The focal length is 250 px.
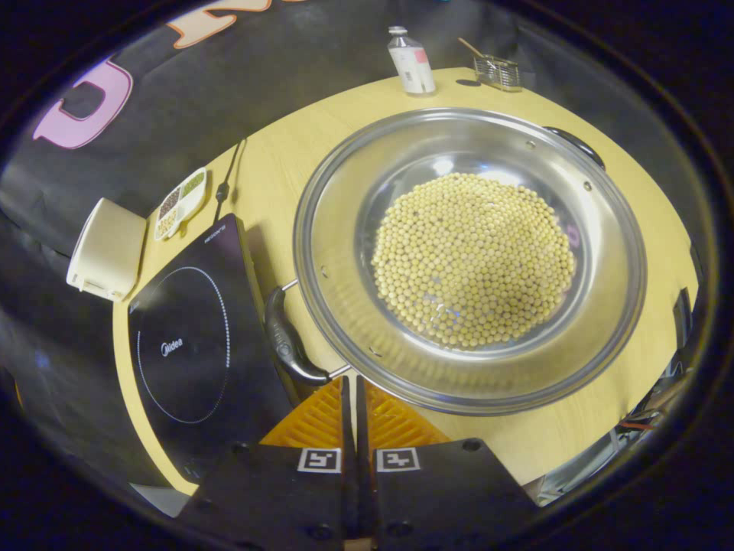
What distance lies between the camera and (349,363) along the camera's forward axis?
146 millimetres

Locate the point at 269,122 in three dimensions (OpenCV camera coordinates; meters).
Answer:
(-0.205, -0.384, 0.408)

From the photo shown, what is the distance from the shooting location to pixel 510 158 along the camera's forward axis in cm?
20.1

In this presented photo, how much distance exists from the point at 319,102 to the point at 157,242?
1.597 ft

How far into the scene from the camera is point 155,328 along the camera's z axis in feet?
0.687

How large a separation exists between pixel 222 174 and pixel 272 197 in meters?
0.191

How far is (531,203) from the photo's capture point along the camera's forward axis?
0.199 meters

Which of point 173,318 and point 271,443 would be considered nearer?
point 271,443

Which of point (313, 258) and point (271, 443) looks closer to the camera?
point (271, 443)

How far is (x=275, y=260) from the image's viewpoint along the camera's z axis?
0.261 m

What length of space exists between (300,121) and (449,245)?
408mm

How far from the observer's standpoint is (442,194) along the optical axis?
22.6 cm

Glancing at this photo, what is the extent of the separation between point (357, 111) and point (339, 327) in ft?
1.370

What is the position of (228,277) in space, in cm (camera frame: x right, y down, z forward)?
(-13.0, 0.1, 20.4)

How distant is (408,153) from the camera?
223 mm

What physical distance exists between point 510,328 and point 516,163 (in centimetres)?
19.1

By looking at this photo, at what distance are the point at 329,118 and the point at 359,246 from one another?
32.9cm

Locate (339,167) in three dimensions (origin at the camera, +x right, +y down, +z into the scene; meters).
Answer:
(-0.024, -0.112, 0.204)

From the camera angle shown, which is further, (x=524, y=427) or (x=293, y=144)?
(x=293, y=144)

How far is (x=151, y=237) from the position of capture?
0.376 m

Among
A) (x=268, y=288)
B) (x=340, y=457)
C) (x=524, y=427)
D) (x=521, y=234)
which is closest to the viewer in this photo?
(x=340, y=457)

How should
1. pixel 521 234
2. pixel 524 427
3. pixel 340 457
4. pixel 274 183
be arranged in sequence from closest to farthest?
pixel 340 457 → pixel 524 427 → pixel 521 234 → pixel 274 183

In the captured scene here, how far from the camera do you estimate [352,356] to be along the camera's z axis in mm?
147
